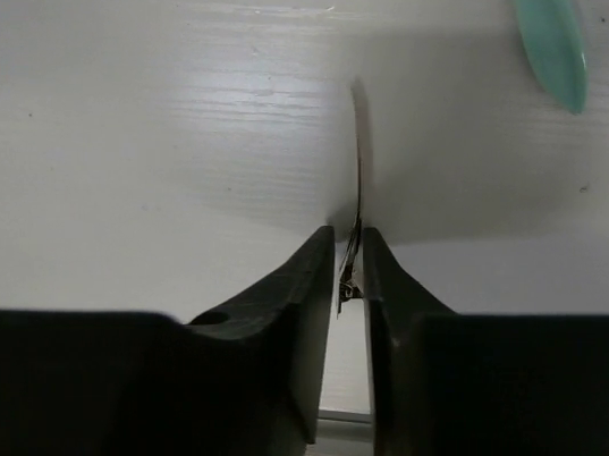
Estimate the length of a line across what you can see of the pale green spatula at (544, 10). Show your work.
Actual size ≈ 1.2 cm
Edge pixels: (517, 18), (571, 4)
Apparent size = √((571 - 517)² + (18 - 4)²) = 56 px
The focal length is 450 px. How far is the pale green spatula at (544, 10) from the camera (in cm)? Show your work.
Distance from the camera = focal length · actual size / apparent size = 450 · 1.2 / 56 = 9.6 cm
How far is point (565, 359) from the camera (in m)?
0.03
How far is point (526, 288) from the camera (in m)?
0.15
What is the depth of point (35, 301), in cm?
19.1
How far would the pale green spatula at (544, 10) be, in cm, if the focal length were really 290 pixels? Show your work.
Distance from the camera = focal length · actual size / apparent size = 290 · 1.2 / 56 = 6.2 cm
